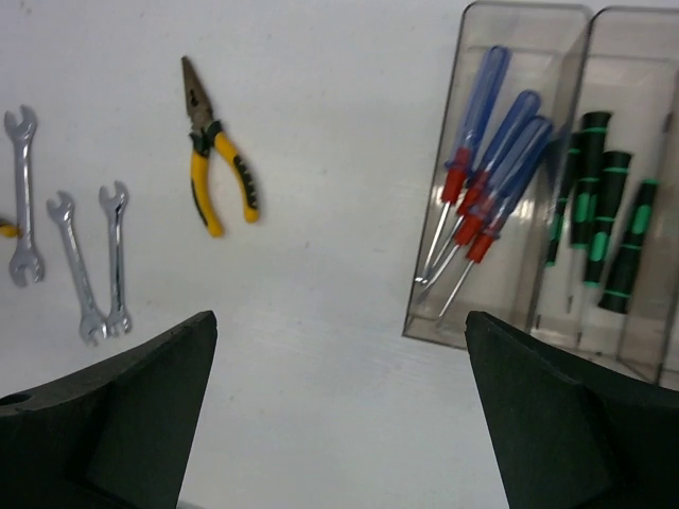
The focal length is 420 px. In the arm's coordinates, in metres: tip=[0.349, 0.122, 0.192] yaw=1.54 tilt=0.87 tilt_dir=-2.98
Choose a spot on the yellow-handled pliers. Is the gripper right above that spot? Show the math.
Yellow-handled pliers: pixel (208, 135)
Going straight down, the gripper lands at: (396, 288)
Offset right in the image ≈ -0.161 m
Offset up in the image ≈ 0.134 m
Image right, in the arm's axes = (cos(yaw), sin(yaw)) = (cos(1.54), sin(1.54)) = (0.031, 1.000)
Image up, in the arm's axes = (-sin(yaw), cos(yaw)) = (-1.000, 0.031)
Move = offset right × image right + offset up × image up = -0.161 × (0.031, 1.000) + 0.134 × (-1.000, 0.031) = (-0.139, -0.157) m
Target = tip + move = (0.349, 0.122) + (-0.139, -0.157) = (0.210, -0.035) m
Distance to move = √((-0.139)² + (-0.157)²) = 0.210 m
Lined up (within 0.02 m)? 0.210 ≥ 0.02, so no
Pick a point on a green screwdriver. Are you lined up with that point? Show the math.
Green screwdriver: pixel (616, 161)
Going straight down, the gripper lands at: (396, 288)
Offset right in the image ≈ 0.159 m
Offset up in the image ≈ 0.092 m
Image right, in the arm's axes = (cos(yaw), sin(yaw)) = (cos(1.54), sin(1.54)) = (0.031, 1.000)
Image up, in the arm's axes = (-sin(yaw), cos(yaw)) = (-1.000, 0.031)
Move = offset right × image right + offset up × image up = 0.159 × (0.031, 1.000) + 0.092 × (-1.000, 0.031) = (-0.087, 0.162) m
Target = tip + move = (0.349, 0.122) + (-0.087, 0.162) = (0.262, 0.284) m
Distance to move = √((-0.087)² + 0.162²) = 0.184 m
Lined up (within 0.02 m)? 0.184 ≥ 0.02, so no
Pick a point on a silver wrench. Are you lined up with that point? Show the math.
Silver wrench: pixel (119, 322)
Going straight down, the gripper lands at: (396, 288)
Offset right in the image ≈ -0.270 m
Offset up in the image ≈ -0.037 m
Image right, in the arm's axes = (cos(yaw), sin(yaw)) = (cos(1.54), sin(1.54)) = (0.031, 1.000)
Image up, in the arm's axes = (-sin(yaw), cos(yaw)) = (-1.000, 0.031)
Move = offset right × image right + offset up × image up = -0.270 × (0.031, 1.000) + (-0.037) × (-1.000, 0.031) = (0.029, -0.271) m
Target = tip + move = (0.349, 0.122) + (0.029, -0.271) = (0.378, -0.149) m
Distance to move = √(0.029² + (-0.271)²) = 0.273 m
Lined up (within 0.02 m)? 0.273 ≥ 0.02, so no
